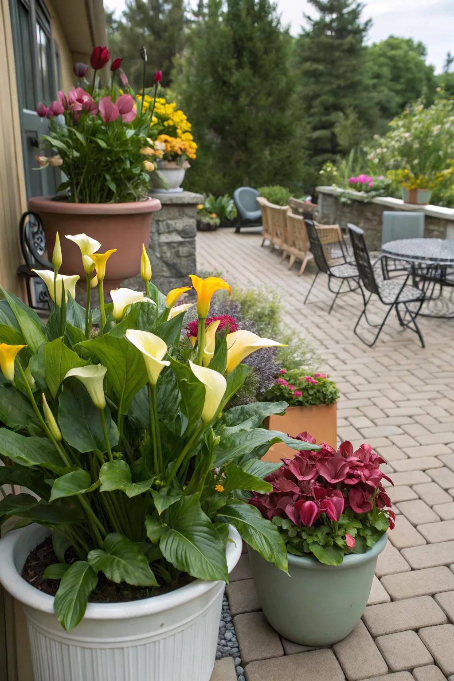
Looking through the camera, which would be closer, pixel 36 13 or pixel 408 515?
pixel 408 515

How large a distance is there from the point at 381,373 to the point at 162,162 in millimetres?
2618

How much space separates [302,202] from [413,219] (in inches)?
111

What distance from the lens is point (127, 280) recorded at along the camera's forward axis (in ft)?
15.9

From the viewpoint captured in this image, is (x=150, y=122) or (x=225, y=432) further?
(x=150, y=122)

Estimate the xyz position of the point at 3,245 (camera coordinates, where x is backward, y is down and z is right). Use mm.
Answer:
(-2686, -440, -1033)

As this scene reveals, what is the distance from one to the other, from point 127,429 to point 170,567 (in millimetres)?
375

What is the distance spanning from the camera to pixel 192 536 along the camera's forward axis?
1337 millimetres

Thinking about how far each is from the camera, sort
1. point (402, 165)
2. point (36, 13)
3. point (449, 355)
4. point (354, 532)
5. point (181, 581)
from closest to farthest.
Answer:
point (181, 581), point (354, 532), point (36, 13), point (449, 355), point (402, 165)

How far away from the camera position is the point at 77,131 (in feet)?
9.57

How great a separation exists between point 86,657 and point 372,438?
2538mm

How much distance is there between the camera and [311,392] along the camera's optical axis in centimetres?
272

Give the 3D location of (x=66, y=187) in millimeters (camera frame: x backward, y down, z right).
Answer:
(-3145, -828, -869)

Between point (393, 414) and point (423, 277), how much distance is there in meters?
2.92

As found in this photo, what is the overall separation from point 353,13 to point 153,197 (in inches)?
914

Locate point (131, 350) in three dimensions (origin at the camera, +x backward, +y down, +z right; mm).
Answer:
(-1227, 20, -203)

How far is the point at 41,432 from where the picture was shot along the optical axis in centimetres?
139

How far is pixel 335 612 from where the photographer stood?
1.87 meters

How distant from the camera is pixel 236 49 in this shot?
46.4ft

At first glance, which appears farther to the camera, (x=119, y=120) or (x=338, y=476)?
(x=119, y=120)

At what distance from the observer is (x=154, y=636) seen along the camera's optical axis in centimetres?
134

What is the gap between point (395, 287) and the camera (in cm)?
582

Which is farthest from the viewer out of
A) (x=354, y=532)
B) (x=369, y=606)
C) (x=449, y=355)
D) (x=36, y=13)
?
(x=449, y=355)
